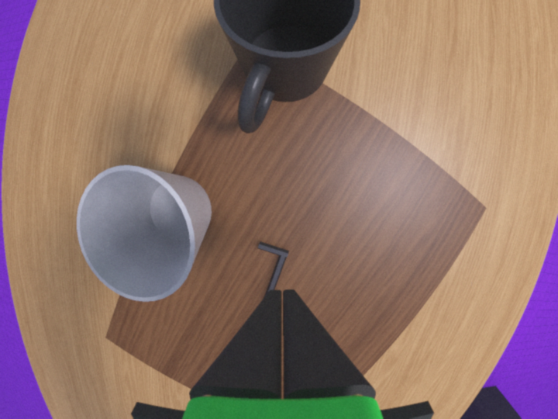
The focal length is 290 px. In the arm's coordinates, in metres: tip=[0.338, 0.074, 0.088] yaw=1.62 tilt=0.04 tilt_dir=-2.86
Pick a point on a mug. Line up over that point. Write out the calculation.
Mug: at (283, 36)
Going straight down, the gripper lands at: (283, 236)
Gap right in the picture ≈ 0.001 m
Gap up in the picture ≈ 0.179 m
Picture right, in the arm's axes = (cos(yaw), sin(yaw)) = (cos(1.62), sin(1.62)) = (-0.049, 0.999)
Picture up, in the arm's axes = (-sin(yaw), cos(yaw)) = (-0.999, -0.049)
Move = gap right × picture right + gap up × picture up = 0.001 × (-0.049, 0.999) + 0.179 × (-0.999, -0.049) = (-0.179, -0.008) m
Target = tip + move = (0.338, 0.074) + (-0.179, -0.008) = (0.159, 0.066) m
Distance to move = √((-0.179)² + (-0.008)²) = 0.179 m
Already lined up (within 0.02 m)? 0.179 ≥ 0.02, so no
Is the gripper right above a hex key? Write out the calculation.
Hex key: at (278, 264)
Going straight down, the gripper lands at: (283, 236)
Gap right in the picture ≈ -0.004 m
Gap up in the picture ≈ -0.025 m
Picture right, in the arm's axes = (cos(yaw), sin(yaw)) = (cos(1.62), sin(1.62)) = (-0.049, 0.999)
Picture up, in the arm's axes = (-sin(yaw), cos(yaw)) = (-0.999, -0.049)
Move = gap right × picture right + gap up × picture up = -0.004 × (-0.049, 0.999) + (-0.025) × (-0.999, -0.049) = (0.025, -0.003) m
Target = tip + move = (0.338, 0.074) + (0.025, -0.003) = (0.363, 0.071) m
Distance to move = √(0.025² + (-0.003)²) = 0.025 m
Lined up (within 0.02 m)? 0.025 ≥ 0.02, so no
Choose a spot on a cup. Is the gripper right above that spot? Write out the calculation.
Cup: at (142, 230)
Going straight down, the gripper lands at: (283, 236)
Gap right in the picture ≈ -0.125 m
Gap up in the picture ≈ 0.010 m
Picture right, in the arm's axes = (cos(yaw), sin(yaw)) = (cos(1.62), sin(1.62)) = (-0.049, 0.999)
Picture up, in the arm's axes = (-sin(yaw), cos(yaw)) = (-0.999, -0.049)
Move = gap right × picture right + gap up × picture up = -0.125 × (-0.049, 0.999) + 0.010 × (-0.999, -0.049) = (-0.004, -0.125) m
Target = tip + move = (0.338, 0.074) + (-0.004, -0.125) = (0.334, -0.051) m
Distance to move = √((-0.004)² + (-0.125)²) = 0.125 m
Lined up (within 0.02 m)? 0.125 ≥ 0.02, so no
